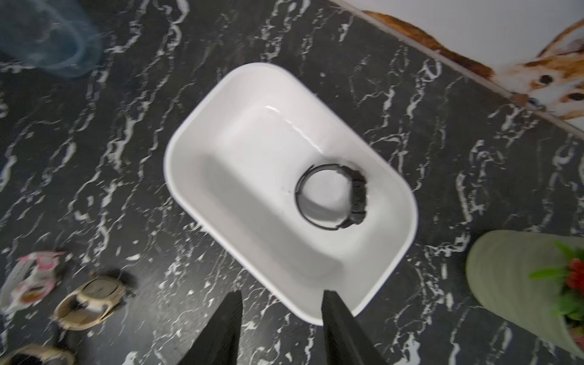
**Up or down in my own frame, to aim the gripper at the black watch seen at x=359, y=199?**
down

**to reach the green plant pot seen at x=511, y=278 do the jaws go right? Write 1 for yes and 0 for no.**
1

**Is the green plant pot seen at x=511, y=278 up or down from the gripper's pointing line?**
down

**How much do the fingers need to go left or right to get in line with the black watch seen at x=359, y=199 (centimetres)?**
right: 8.1 centimetres

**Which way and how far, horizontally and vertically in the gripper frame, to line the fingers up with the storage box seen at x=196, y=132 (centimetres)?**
left: 9.8 centimetres, then up: 3.5 centimetres

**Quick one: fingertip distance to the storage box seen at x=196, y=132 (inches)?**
7.4 inches

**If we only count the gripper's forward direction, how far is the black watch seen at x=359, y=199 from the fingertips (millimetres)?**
133 millimetres

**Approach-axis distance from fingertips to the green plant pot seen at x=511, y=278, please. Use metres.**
0.089 metres

